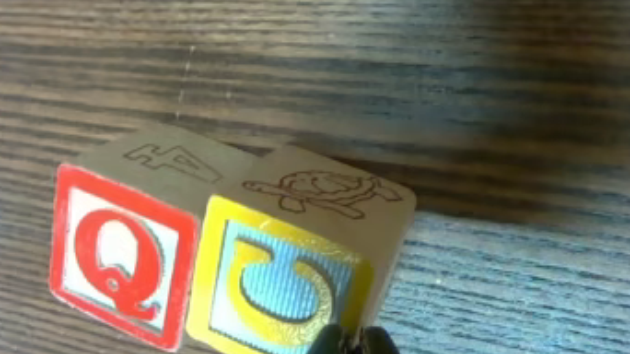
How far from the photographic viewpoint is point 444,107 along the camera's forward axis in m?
0.11

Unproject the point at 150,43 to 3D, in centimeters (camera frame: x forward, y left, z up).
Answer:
(13.0, 3.5, 2.9)

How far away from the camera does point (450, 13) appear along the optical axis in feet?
0.34

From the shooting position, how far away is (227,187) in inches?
4.07

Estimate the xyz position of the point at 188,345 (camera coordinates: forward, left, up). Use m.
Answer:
(0.154, 0.031, -0.042)

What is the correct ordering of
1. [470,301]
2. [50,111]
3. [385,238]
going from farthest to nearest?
[50,111]
[470,301]
[385,238]

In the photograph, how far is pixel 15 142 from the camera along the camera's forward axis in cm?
15.4

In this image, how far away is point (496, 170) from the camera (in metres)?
0.11

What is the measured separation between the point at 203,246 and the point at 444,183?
47 millimetres

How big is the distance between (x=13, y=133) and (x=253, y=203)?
0.09 meters

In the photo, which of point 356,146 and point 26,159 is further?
point 26,159

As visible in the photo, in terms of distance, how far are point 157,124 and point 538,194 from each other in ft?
0.27

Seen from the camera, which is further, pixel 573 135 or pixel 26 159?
pixel 26 159

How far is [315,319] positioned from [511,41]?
0.06m

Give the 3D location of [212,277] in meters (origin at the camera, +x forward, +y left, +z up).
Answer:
(0.104, 0.017, -0.017)

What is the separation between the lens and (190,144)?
0.13m

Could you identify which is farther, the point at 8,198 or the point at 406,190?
the point at 8,198

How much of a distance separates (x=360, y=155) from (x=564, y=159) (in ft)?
0.13

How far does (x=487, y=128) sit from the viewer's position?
0.356 ft

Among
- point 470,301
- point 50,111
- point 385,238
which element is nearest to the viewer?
point 385,238

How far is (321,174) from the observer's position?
0.12 metres

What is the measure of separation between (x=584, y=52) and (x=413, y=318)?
0.209 feet

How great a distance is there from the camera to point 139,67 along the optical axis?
0.436 ft
